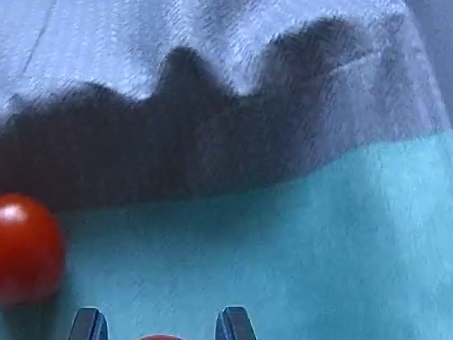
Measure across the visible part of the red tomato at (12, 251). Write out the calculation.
True span ~ 3.1 cm
Endpoints: (7, 195), (18, 302)
Apparent span = sqrt((18 - 7)**2 + (302 - 195)**2) = 108 px
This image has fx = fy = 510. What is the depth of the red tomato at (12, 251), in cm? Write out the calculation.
Depth = focal length * true span / apparent span = 510 * 3.1 / 108 = 14.6 cm
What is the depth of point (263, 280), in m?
0.139
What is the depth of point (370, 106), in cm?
12.5
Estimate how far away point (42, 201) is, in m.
0.156
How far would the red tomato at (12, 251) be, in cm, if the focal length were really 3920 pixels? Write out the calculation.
Depth = focal length * true span / apparent span = 3920 * 3.1 / 108 = 112.5 cm
